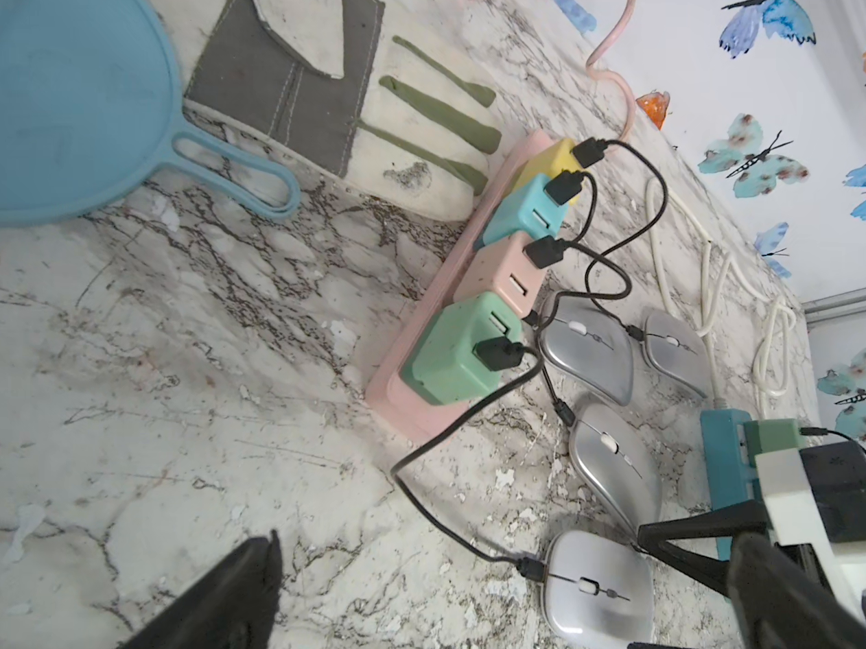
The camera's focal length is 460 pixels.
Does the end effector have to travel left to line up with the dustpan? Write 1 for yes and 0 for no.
1

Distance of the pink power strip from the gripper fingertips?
roughly 0.130 metres

